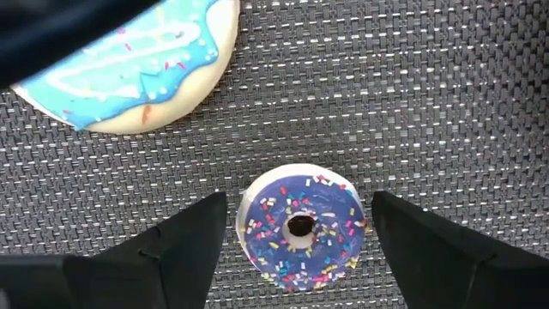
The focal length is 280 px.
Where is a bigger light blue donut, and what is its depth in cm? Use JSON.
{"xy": [137, 59], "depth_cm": 7.8}
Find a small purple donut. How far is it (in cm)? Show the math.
Position in the image: (299, 227)
Edges: (246, 253), (358, 198)
Apparent span = √((358 − 246)² + (253 − 198)²) = 125 px
Physical span ≈ 4.5 cm
Depth = focal length × physical span ÷ apparent span = 280 × 4.5 ÷ 125 = 10.1 cm
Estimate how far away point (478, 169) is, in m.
0.11
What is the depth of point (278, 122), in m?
0.11
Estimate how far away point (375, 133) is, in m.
0.11
